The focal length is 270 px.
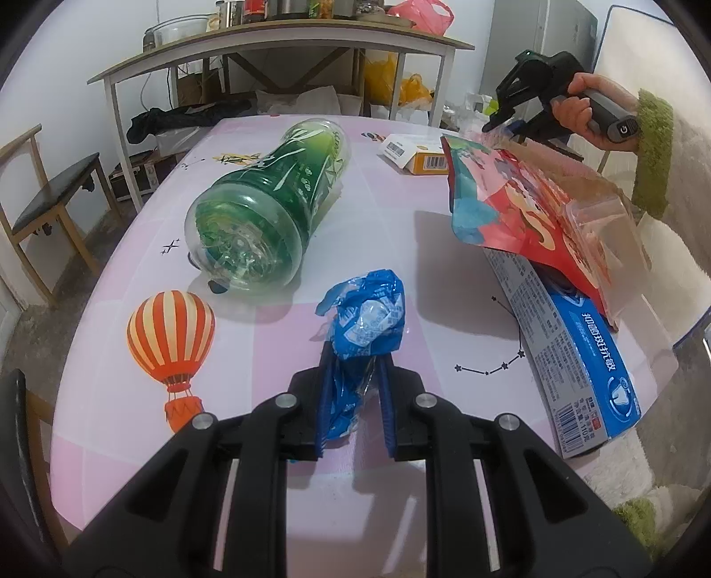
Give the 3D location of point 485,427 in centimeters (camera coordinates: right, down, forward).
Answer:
(3.7, 4.1, 6.4)

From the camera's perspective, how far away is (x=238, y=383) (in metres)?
0.121

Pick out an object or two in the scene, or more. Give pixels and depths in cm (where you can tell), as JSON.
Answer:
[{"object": "crumpled blue wrapper", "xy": [365, 320], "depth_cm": 11.1}, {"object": "red snack bag", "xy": [511, 200], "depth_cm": 14.5}, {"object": "green bottle", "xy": [271, 209], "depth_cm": 12.3}, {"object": "blue toothpaste box", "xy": [578, 356], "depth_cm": 10.5}, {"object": "pink table", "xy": [111, 400]}]

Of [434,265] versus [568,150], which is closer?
[434,265]

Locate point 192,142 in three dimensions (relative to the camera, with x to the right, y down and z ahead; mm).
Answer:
(-585, -500, 747)

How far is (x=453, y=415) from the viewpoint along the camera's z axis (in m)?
0.066

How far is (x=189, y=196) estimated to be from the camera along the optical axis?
23.9cm

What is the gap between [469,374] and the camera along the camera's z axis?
0.447 ft

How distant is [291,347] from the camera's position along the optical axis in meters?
0.140

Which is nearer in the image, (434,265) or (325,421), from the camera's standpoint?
(325,421)

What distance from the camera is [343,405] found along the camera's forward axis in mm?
100

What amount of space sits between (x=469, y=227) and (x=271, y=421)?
12.6 cm

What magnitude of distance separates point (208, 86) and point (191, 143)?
707mm

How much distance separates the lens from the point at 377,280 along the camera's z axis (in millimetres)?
129

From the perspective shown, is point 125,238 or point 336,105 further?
point 336,105

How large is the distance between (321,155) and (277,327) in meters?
0.127

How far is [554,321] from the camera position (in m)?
0.126

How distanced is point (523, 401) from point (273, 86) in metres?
1.772
